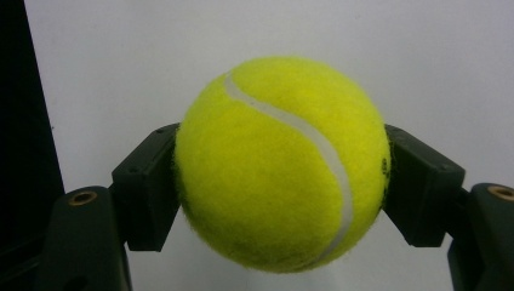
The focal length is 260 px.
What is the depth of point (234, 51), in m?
0.202
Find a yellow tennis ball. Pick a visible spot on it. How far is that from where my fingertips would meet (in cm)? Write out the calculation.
Where the fingertips would meet: at (277, 160), depth ≈ 11.2 cm
Yellow tennis ball: at (283, 163), depth ≈ 6.7 cm
Forward = object depth - fingertip depth = 6.7 - 11.2 = -4.5 cm
Right of the fingertips ≈ -0.2 cm
Down from the fingertips ≈ -0.2 cm
Total distance = √(forward² + right² + down²) = √((-4.5)² + (-0.2)² + (-0.2)²) = 4.5 cm
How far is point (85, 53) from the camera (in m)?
0.209
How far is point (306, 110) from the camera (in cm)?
6.9
